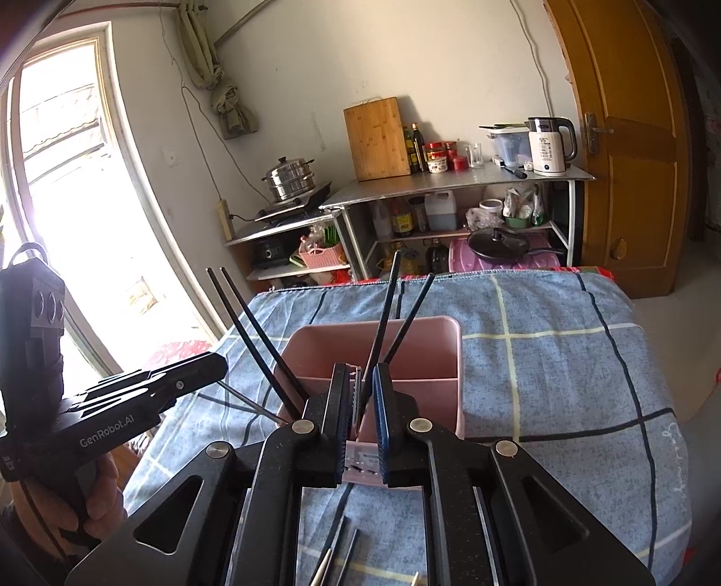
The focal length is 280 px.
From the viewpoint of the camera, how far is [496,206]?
1.239 m

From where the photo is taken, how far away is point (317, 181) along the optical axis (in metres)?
1.578

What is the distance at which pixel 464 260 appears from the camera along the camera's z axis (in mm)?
1249

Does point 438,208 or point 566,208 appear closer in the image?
point 566,208

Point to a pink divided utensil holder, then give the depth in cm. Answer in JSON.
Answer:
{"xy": [424, 338], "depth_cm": 22.4}

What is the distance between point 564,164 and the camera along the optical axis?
76.2cm

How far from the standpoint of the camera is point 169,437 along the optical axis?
13.75 inches

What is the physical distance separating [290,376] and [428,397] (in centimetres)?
11.5

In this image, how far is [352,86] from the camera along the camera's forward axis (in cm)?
117.5

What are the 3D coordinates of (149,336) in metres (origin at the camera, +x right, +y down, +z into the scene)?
(-2.347, 0.378, 2.453)

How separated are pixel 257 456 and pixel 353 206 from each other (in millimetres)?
1305

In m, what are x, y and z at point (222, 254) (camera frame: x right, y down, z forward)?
(-0.773, -0.271, 1.423)

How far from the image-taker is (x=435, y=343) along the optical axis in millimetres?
222

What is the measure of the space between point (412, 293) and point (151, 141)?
4.775 feet

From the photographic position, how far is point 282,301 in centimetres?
59.3

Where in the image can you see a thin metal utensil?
(357, 397)

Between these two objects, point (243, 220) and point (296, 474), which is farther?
point (243, 220)

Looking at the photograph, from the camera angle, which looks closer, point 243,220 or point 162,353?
point 243,220

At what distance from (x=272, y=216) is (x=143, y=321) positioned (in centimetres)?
306.1
